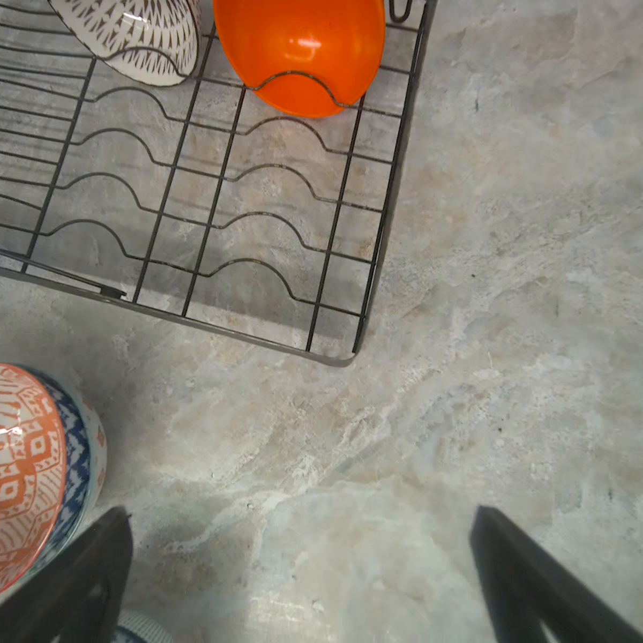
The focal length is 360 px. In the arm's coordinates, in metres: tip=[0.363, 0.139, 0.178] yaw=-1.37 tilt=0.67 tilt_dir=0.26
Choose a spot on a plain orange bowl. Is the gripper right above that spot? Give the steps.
Plain orange bowl: pixel (321, 38)
Where the gripper would land: (321, 448)
Error right in the picture ≈ 0.001 m
Error up in the picture ≈ 0.263 m
Picture right, in the arm's axes = (cos(yaw), sin(yaw)) = (cos(-1.37), sin(-1.37)) = (0.199, -0.980)
Picture up, in the arm's axes = (-sin(yaw), cos(yaw)) = (0.980, 0.199)
Move = error right × picture right + error up × picture up = 0.001 × (0.199, -0.980) + 0.263 × (0.980, 0.199) = (0.258, 0.051) m
Target = tip + move = (0.363, 0.139) + (0.258, 0.051) = (0.621, 0.190) m
Length of the move = √(0.258² + 0.051²) = 0.263 m
Lined up (within 0.02 m)? 0.263 ≥ 0.02, so no
